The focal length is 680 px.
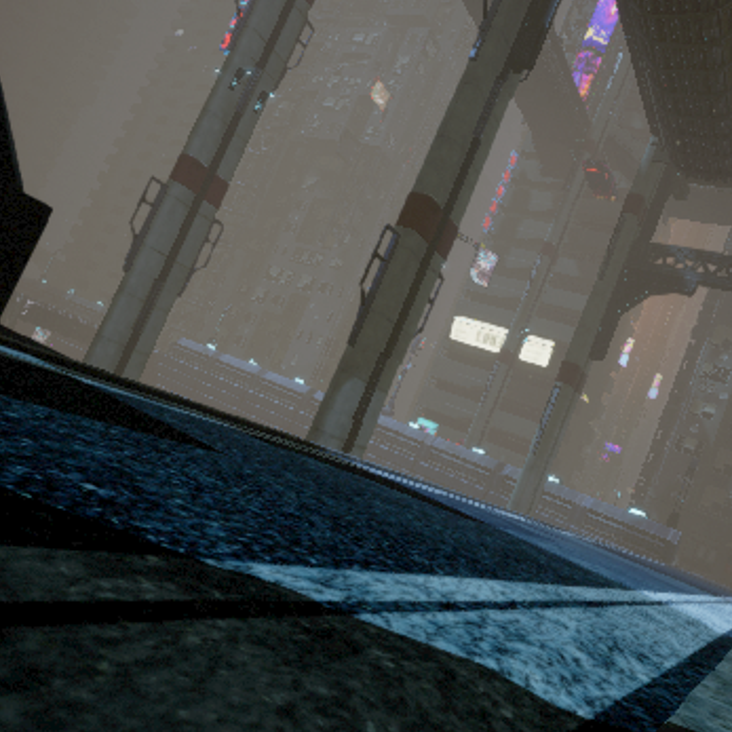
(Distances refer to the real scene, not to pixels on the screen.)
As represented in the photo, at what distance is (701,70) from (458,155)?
975 cm

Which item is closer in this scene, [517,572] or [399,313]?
[517,572]

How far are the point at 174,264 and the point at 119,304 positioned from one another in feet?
8.22

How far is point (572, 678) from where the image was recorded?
1.71 m

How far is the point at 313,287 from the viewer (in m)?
78.1

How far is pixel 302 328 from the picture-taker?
7708cm

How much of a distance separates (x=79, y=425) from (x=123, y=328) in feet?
77.6

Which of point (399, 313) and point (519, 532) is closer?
point (519, 532)

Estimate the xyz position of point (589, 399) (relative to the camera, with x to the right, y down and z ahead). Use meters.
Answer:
(22.43, 3.38, 65.85)

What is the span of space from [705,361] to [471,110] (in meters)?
39.5

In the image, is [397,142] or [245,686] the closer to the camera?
[245,686]

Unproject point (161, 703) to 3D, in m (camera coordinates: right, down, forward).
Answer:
(-0.23, 0.38, 0.77)

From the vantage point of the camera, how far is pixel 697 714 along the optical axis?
65.2 inches

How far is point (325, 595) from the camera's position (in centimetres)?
149

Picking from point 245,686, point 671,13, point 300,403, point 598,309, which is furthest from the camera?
point 300,403

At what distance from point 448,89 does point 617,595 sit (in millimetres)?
83317

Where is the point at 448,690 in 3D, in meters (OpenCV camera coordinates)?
(0.15, 0.59, 1.20)

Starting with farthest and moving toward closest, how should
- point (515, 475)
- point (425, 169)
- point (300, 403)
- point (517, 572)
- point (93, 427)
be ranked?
point (300, 403) → point (515, 475) → point (425, 169) → point (517, 572) → point (93, 427)

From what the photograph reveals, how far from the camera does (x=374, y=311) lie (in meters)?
18.6

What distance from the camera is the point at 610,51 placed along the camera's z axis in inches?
2393

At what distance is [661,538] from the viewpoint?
134 feet

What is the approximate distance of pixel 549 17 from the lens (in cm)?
1949

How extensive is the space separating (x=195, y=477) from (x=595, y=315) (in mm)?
31654
